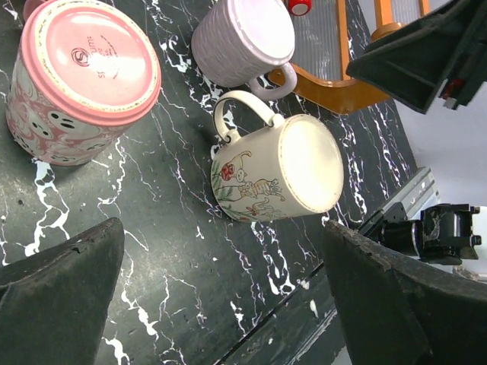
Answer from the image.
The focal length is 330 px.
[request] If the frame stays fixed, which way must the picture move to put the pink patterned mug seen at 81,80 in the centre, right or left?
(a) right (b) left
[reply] a
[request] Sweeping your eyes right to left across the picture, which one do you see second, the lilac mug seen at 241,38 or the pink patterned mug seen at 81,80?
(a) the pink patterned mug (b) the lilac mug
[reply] a
